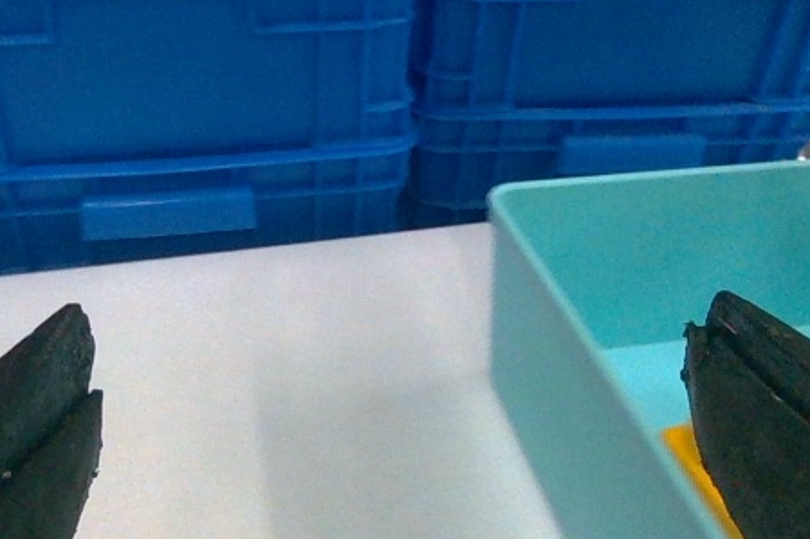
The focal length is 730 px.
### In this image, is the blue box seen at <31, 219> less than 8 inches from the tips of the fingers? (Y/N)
N

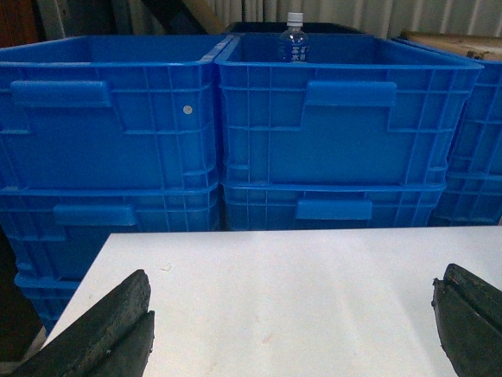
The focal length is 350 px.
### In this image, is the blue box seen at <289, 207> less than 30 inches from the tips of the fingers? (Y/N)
Y

